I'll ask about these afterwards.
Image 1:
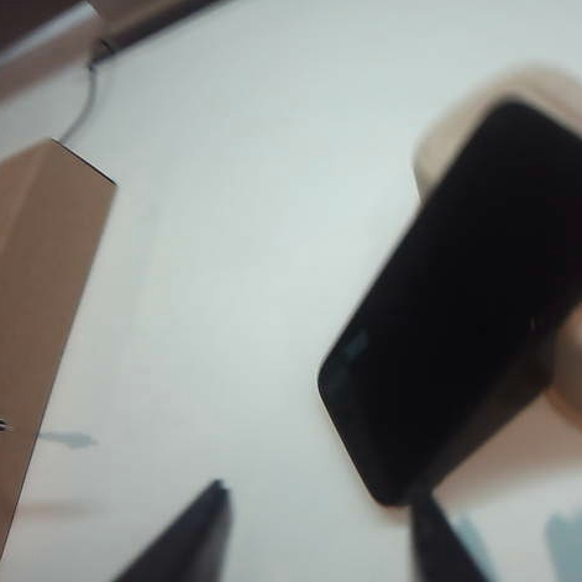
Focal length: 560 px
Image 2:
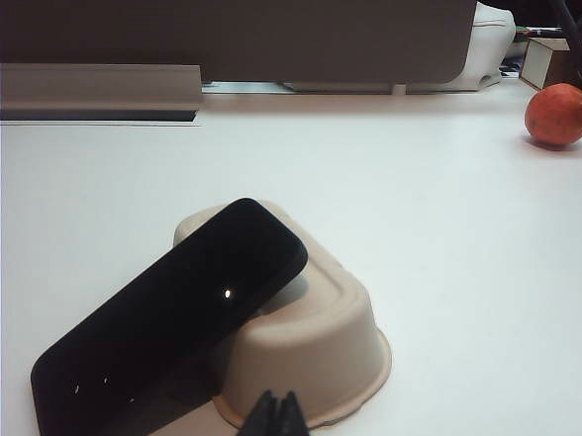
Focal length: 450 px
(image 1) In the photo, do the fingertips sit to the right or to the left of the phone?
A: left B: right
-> A
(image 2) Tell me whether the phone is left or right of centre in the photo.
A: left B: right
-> A
